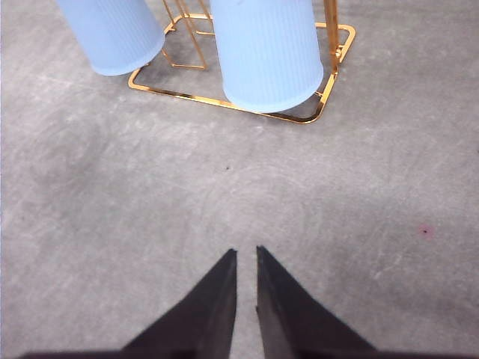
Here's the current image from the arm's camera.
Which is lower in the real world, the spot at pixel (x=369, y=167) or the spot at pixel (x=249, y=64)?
It's the spot at pixel (x=369, y=167).
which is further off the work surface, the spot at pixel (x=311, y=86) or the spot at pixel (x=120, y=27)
It's the spot at pixel (x=120, y=27).
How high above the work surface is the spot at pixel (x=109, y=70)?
Its height is 48 millimeters.
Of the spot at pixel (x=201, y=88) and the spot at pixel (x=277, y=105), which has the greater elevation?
The spot at pixel (x=277, y=105) is higher.
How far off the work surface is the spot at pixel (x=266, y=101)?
Its height is 51 millimeters.
